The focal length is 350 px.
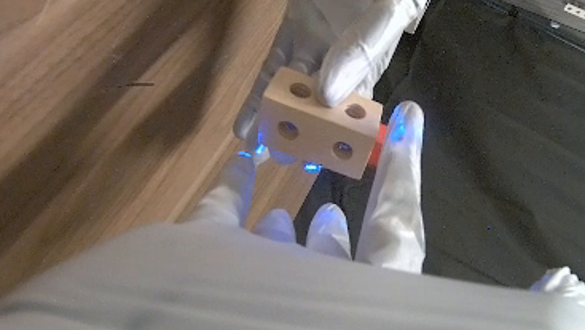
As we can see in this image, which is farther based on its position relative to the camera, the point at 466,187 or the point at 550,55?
the point at 550,55

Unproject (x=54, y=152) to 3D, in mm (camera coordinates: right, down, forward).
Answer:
(-124, -5, 221)

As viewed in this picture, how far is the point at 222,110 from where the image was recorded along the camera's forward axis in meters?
0.348

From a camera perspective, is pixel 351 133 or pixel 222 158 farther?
pixel 222 158

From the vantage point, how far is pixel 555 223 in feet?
2.161

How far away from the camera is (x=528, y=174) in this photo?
2.354ft

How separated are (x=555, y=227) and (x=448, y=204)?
0.237m

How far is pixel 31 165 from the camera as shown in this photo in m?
0.212

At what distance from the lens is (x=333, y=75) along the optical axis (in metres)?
0.181

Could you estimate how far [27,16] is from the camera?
0.187 meters

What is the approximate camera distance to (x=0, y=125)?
0.633ft

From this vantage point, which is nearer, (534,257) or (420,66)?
(534,257)

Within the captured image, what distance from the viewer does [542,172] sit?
71.8 cm

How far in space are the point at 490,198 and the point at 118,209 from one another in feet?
2.252

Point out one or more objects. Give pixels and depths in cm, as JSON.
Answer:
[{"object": "wooden block", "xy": [321, 128], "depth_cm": 18.4}]

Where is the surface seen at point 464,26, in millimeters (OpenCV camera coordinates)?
(488, -362, 953)

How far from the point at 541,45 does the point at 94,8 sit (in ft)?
3.594

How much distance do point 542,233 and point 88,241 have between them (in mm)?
764
